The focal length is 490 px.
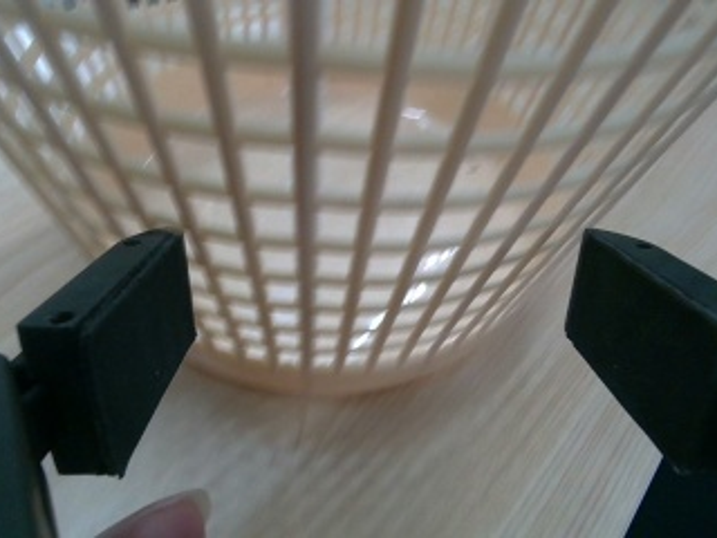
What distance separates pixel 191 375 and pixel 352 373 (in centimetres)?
5.7

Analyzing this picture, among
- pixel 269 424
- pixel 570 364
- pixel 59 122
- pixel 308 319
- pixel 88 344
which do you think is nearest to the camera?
pixel 88 344

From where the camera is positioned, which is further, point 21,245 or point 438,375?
point 21,245

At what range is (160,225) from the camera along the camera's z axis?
0.384 feet

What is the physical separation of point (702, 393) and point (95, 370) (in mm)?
87

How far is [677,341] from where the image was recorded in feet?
0.248

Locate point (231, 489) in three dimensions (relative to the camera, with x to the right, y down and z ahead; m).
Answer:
(-0.038, 0.067, 0.147)

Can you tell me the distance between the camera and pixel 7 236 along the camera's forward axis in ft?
0.648

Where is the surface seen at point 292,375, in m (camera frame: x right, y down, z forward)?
(-0.021, 0.034, 0.157)

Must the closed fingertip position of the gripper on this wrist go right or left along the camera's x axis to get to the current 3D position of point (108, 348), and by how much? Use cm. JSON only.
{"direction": "left", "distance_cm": 4.0}

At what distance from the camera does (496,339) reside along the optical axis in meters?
0.186

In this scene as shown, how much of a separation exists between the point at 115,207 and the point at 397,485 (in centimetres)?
11.4

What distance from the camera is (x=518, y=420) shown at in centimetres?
16.7

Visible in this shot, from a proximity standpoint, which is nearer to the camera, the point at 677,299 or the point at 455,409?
the point at 677,299

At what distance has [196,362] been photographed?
166mm

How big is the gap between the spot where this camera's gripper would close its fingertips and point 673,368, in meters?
0.059

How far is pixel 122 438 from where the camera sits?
0.074 m

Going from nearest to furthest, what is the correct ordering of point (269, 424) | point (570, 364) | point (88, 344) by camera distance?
point (88, 344), point (269, 424), point (570, 364)

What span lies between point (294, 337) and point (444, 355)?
0.185ft

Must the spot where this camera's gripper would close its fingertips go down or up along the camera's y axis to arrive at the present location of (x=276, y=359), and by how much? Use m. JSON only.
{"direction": "down", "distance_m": 0.033}

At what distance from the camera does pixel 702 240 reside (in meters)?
0.226

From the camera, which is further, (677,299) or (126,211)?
(126,211)

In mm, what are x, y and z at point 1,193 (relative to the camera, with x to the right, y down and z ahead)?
(-157, -33, 211)

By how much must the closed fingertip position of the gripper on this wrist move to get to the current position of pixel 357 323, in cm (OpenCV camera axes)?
(-0.4, 2.0, 3.1)

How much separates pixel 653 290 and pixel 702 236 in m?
0.186

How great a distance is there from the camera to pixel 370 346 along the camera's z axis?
0.148 metres

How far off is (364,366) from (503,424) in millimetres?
53
